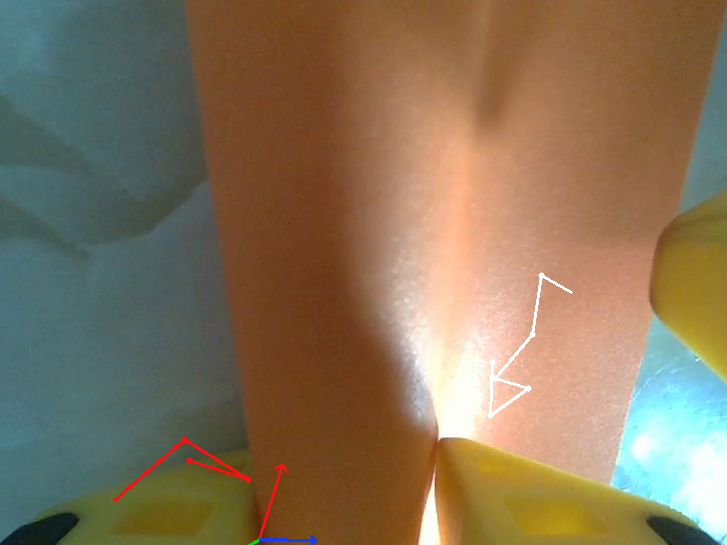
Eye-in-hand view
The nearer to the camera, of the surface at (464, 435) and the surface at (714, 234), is the surface at (714, 234).
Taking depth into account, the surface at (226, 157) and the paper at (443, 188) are 3.0cm apart.
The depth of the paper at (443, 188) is 7.3cm.
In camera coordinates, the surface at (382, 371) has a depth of 7.4cm.
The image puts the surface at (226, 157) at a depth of 6.4cm.
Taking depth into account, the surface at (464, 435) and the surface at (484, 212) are 4.4cm apart.
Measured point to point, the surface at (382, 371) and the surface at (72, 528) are 4.3cm apart.
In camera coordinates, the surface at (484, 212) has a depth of 8.2cm.
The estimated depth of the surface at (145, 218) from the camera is 6.6cm.
